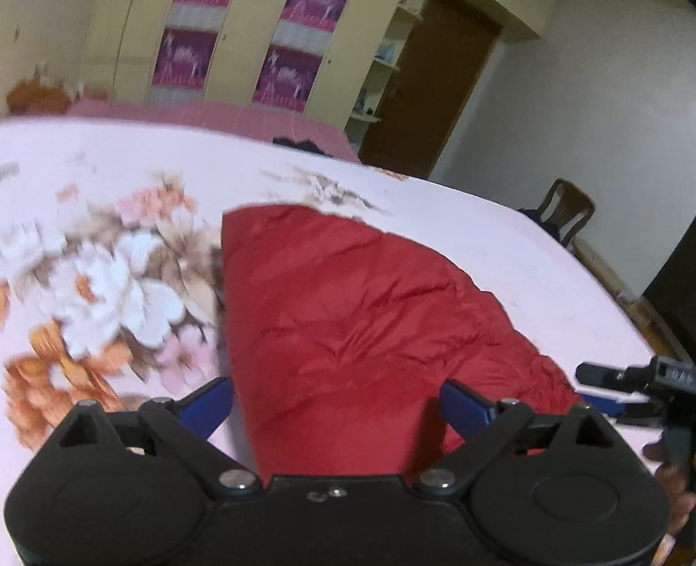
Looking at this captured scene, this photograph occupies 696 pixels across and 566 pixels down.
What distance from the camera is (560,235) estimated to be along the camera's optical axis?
2029mm

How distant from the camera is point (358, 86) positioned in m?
2.273

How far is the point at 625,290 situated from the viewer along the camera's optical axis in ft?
4.521

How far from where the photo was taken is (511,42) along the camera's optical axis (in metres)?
2.398

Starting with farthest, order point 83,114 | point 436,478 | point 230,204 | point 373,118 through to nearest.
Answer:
1. point 373,118
2. point 83,114
3. point 230,204
4. point 436,478

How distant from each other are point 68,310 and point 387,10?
8.730 ft

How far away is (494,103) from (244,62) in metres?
2.217

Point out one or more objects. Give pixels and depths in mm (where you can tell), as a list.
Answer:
- floral bedsheet [95,274]: 225 mm
- red garment [346,319]

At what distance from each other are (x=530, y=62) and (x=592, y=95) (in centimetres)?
79.8

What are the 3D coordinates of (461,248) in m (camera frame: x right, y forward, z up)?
(0.176, 0.509, 0.055)

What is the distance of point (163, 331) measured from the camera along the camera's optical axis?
206 mm

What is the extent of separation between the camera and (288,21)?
1805 millimetres

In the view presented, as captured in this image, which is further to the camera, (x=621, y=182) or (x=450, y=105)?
(x=450, y=105)

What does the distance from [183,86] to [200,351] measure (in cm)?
246.9

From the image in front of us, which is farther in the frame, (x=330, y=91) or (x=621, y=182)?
(x=330, y=91)

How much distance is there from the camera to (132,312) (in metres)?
0.213

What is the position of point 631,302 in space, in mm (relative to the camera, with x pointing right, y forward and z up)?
(1443, 1279, -74)

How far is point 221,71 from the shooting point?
1.933m
